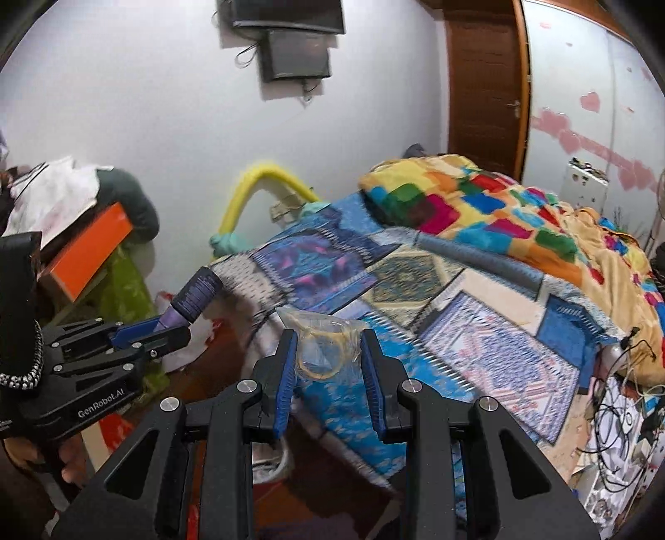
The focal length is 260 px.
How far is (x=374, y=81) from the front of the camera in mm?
1410

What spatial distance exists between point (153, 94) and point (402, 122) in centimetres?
187.3

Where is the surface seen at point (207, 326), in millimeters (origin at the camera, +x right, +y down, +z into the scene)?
(-482, 212, 964)

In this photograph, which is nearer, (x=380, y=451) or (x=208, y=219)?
(x=380, y=451)

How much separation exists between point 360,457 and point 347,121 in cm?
167.9

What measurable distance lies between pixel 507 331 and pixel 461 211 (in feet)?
1.524

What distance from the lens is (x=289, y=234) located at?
0.683 meters

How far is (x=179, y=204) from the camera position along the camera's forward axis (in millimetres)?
964

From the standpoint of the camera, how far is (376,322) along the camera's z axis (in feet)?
1.472

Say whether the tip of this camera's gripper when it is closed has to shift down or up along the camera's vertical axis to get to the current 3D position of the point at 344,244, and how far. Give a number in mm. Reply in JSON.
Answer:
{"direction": "up", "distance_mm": 114}

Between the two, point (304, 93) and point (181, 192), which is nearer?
point (181, 192)

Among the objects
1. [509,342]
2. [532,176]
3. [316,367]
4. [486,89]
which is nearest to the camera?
[316,367]

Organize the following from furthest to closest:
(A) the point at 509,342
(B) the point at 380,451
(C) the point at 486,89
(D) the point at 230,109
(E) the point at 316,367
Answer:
1. (C) the point at 486,89
2. (D) the point at 230,109
3. (A) the point at 509,342
4. (B) the point at 380,451
5. (E) the point at 316,367

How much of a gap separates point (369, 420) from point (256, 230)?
115.1cm

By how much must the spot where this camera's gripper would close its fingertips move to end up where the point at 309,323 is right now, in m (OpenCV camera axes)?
(-0.010, -0.009, 0.014)

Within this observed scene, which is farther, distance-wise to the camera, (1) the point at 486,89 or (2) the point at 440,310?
(1) the point at 486,89

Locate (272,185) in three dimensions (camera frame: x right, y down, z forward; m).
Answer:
(-0.273, -0.469, 1.263)

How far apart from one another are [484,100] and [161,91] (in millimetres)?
2749

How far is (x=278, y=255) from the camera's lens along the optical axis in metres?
0.575

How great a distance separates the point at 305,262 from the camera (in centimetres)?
55.9

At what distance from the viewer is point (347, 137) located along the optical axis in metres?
1.490

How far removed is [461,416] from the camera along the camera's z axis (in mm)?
63

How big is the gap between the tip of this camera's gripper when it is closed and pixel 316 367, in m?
0.014

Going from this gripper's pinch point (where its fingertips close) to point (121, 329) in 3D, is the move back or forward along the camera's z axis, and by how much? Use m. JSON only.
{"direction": "forward", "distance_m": 0.019}

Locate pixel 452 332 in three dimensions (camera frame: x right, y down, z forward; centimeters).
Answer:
(22.5, 10.0, 40.4)

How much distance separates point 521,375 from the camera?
30.8 cm

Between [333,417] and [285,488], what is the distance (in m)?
0.446
